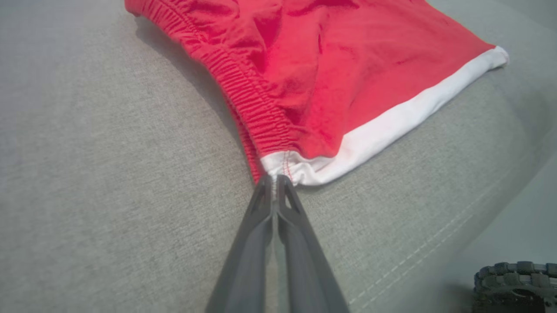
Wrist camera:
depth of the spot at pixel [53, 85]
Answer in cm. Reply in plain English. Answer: The camera is 12.7 cm from the spot at pixel [53, 85].
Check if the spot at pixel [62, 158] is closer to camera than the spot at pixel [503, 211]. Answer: yes
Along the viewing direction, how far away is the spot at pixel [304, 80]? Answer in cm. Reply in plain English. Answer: It's about 12.6 cm away.
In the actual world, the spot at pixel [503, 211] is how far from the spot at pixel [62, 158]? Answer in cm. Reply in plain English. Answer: About 26.7 cm, straight-line.
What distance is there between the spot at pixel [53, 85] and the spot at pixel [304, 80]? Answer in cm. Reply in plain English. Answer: ~15.7 cm
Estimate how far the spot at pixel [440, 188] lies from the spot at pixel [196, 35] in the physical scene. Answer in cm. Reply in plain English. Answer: Roughly 18.0 cm in a straight line.
